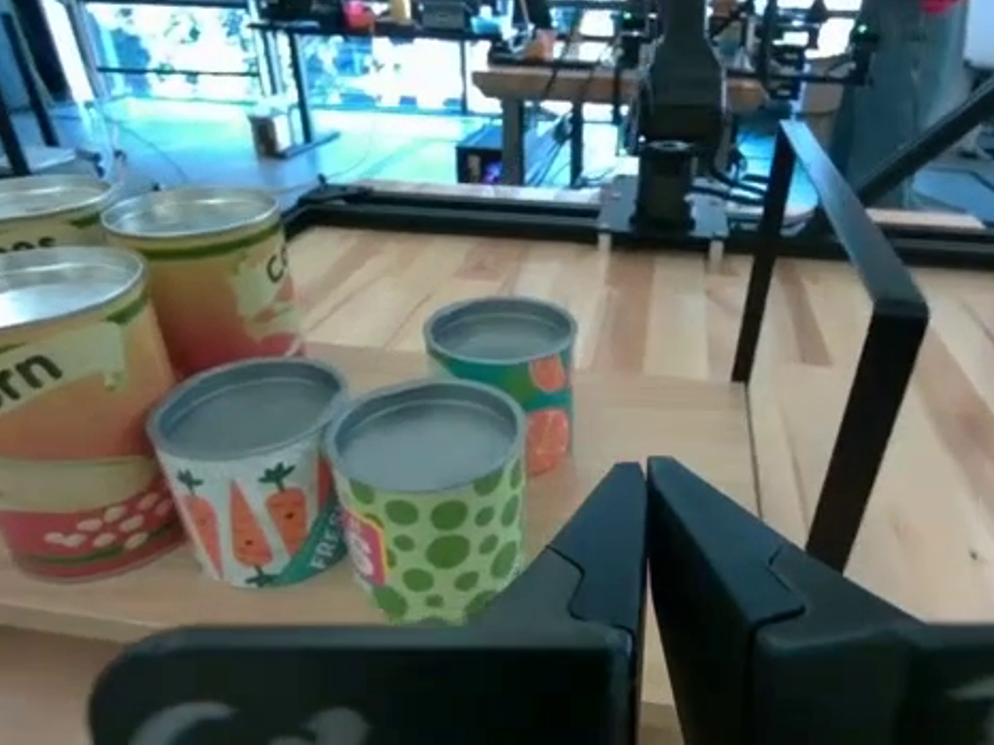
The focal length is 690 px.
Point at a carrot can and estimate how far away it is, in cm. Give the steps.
Location: (237, 426)
Edge pixels: (245, 360), (245, 586)
Size in the image = 586 - 360 = 226 px
Physical size ≈ 8.4 cm
Distance from the camera = focal length × physical size / size in the image = 690 × 8.4 / 226 = 25.6 cm
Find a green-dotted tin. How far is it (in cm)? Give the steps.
Location: (426, 437)
Edge pixels: (346, 504), (524, 497)
Size in the image = √((524 - 346)² + (504 - 497)²) = 178 px
Physical size ≈ 5.7 cm
Distance from the camera = focal length × physical size / size in the image = 690 × 5.7 / 178 = 22.1 cm
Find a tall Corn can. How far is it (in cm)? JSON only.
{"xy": [24, 330], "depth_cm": 20.1}
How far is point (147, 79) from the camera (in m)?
3.834
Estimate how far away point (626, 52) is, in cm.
186.1
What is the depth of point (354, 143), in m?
3.539
